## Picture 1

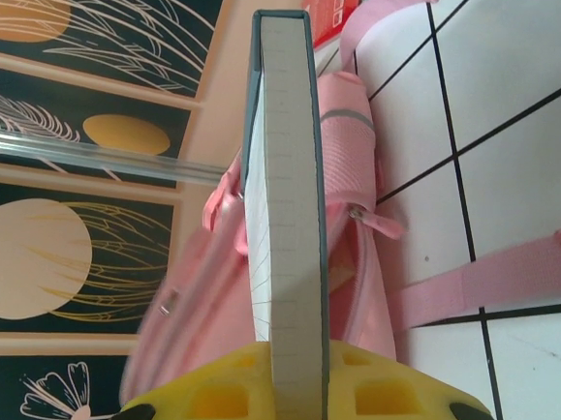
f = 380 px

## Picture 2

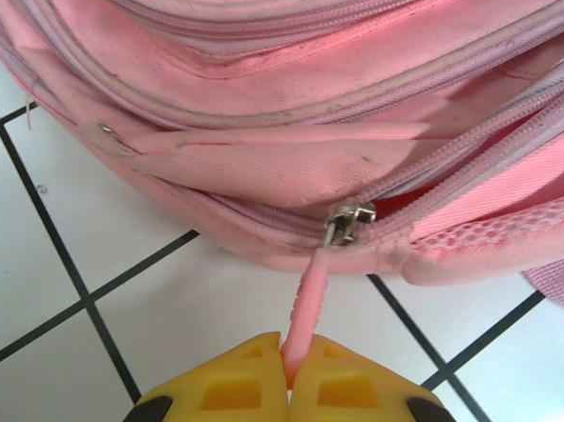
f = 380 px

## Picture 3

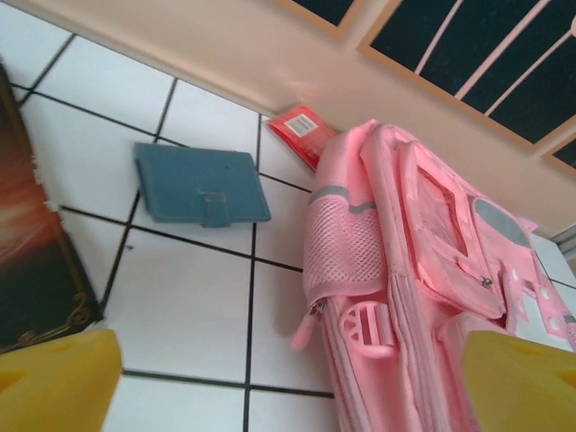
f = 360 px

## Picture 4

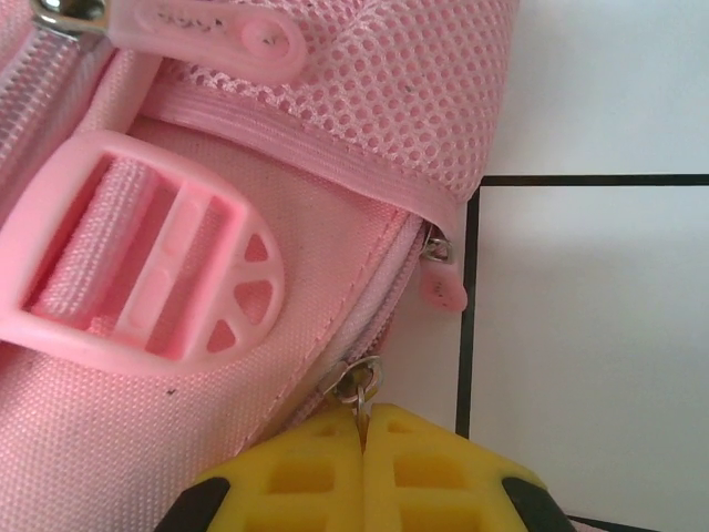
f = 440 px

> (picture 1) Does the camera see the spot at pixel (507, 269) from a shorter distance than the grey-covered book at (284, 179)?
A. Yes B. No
B. No
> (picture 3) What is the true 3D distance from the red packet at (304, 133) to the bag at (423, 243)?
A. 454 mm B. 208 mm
B. 208 mm
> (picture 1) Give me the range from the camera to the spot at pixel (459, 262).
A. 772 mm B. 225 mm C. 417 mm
B. 225 mm
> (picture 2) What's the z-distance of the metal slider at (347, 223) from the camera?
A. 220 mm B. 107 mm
B. 107 mm
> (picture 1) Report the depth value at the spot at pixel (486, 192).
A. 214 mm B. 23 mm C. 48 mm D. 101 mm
A. 214 mm
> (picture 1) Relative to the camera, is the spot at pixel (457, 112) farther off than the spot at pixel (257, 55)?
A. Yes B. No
A. Yes
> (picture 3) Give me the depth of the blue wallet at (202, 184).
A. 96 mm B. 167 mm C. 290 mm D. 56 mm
C. 290 mm
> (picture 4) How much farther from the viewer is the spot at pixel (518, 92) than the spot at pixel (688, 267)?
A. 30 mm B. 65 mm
A. 30 mm
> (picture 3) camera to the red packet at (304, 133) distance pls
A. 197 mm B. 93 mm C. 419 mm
C. 419 mm
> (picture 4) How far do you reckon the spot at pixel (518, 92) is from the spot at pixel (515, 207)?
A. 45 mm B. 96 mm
A. 45 mm
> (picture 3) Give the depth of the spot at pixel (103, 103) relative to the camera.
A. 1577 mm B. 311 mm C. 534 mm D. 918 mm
B. 311 mm
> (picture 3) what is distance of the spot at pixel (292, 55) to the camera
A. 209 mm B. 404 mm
B. 404 mm
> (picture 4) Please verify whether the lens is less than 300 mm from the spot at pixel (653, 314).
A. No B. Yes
B. Yes
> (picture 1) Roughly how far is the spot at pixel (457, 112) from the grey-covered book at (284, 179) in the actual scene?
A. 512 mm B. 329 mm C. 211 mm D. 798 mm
C. 211 mm
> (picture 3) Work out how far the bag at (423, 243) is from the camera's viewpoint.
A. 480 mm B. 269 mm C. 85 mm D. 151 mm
B. 269 mm
